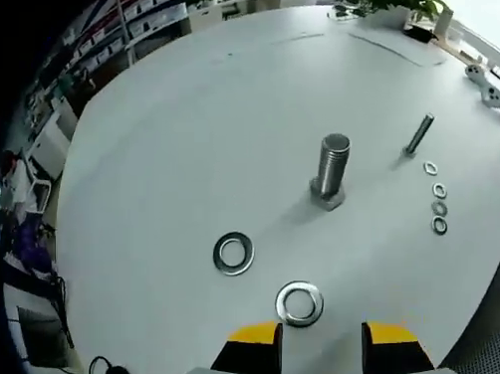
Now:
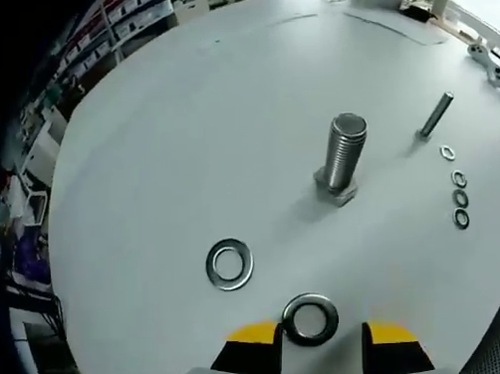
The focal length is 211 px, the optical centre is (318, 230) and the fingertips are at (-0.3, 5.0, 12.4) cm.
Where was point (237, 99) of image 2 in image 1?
[245, 112]
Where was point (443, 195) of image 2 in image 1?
[424, 205]
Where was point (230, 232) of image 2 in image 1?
[234, 227]
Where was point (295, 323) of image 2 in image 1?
[286, 306]
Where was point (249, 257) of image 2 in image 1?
[251, 248]
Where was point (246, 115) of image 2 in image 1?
[253, 127]
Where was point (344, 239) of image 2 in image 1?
[331, 238]
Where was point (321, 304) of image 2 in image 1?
[309, 291]
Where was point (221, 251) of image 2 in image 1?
[227, 242]
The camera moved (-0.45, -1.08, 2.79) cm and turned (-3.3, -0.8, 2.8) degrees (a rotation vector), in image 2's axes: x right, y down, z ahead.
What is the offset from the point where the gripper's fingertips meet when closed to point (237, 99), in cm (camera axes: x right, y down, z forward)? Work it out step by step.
Match in image 1: (245, 112)
Lens distortion: too large to triangulate
Depth ≈ 19.0 cm
Right of the camera ≈ -9.1 cm
Down from the camera ≈ -14.6 cm
Offset = (right, down, depth) − fingertips = (-9.1, -14.6, 19.0) − (-0.3, 5.0, 12.4) = (-8.8, -19.6, 6.6) cm
Between the fingers? no
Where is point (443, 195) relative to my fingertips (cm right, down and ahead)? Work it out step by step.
Match in image 1: (424, 205)
Lens distortion: too large to triangulate
Depth ≈ 16.6 cm
Right of the camera ≈ 11.3 cm
Down from the camera ≈ -3.2 cm
Offset = (right, down, depth) − fingertips = (11.3, -3.2, 16.6) − (-0.3, 5.0, 12.4) = (11.6, -8.2, 4.2) cm
Between the fingers? no
